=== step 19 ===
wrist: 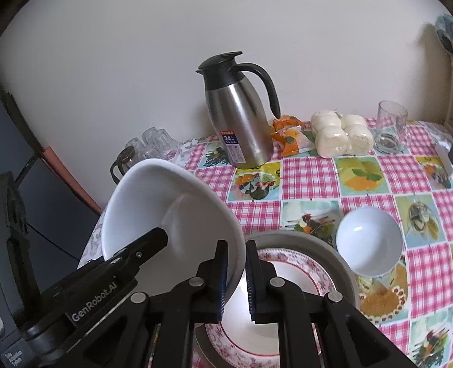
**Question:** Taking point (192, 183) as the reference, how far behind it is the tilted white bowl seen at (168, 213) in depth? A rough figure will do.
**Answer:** Depth difference is 5 cm.

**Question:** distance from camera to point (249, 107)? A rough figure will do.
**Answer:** Point (249, 107) sits about 37 cm away.

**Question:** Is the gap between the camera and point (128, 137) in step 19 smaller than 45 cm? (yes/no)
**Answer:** no

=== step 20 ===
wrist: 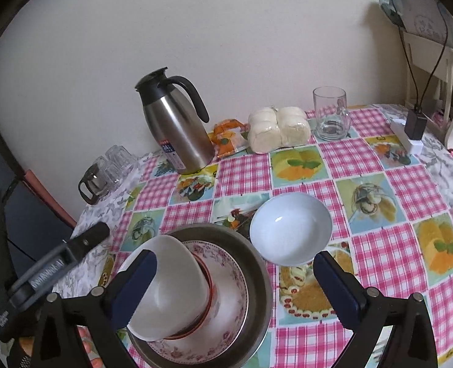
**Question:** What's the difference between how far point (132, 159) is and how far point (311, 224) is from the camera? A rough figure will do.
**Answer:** Depth difference is 40 cm.

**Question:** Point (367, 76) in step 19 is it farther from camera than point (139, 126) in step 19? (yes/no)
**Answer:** no

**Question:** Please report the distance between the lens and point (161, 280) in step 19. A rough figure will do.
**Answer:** 15 cm or so.

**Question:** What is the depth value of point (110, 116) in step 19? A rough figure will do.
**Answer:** It's about 69 cm away.

